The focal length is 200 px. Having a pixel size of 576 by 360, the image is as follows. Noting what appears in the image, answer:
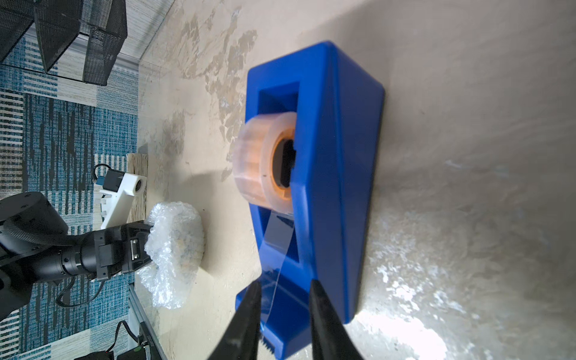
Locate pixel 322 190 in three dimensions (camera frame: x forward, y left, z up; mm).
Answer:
(96, -18, -5)

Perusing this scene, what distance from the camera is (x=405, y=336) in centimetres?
12.2

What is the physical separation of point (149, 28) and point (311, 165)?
2.312 ft

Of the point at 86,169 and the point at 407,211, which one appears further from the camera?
the point at 86,169

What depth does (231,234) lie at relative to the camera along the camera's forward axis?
0.260 metres

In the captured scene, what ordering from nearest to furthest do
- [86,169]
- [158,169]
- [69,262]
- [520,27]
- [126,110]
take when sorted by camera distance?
[520,27], [69,262], [158,169], [86,169], [126,110]

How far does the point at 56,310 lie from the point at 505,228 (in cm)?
102.2

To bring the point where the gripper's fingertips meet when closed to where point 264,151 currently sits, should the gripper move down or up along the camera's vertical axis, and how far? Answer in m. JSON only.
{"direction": "up", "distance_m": 0.062}

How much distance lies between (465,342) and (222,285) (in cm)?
25.2

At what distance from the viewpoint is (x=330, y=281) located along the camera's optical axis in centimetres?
11.5

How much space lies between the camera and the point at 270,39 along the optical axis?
0.210 metres

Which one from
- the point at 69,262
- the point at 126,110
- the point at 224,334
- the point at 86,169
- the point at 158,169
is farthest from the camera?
the point at 126,110

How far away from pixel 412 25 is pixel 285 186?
0.119 metres

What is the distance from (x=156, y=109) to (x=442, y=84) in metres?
0.577

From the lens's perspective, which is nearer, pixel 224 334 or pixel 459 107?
pixel 224 334

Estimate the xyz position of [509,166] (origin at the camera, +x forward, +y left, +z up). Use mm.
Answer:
(93, -104, 5)

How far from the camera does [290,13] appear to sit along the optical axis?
191 millimetres

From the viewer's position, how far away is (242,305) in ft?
0.251

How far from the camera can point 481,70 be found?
10.0 cm

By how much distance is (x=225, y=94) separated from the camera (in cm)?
27.2

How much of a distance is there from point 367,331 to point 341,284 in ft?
0.147

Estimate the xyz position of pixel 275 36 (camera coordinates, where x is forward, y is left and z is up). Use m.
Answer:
(0.205, 0.009, 0.134)

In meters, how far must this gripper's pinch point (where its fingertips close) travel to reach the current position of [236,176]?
0.058

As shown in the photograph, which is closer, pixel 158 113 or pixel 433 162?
pixel 433 162

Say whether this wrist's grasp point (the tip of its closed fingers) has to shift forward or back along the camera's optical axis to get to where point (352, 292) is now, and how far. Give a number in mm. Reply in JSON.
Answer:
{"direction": "forward", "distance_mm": 37}

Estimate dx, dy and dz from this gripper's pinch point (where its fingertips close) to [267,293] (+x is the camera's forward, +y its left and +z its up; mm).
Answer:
(29, 11, -15)

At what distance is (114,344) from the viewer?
50.9cm
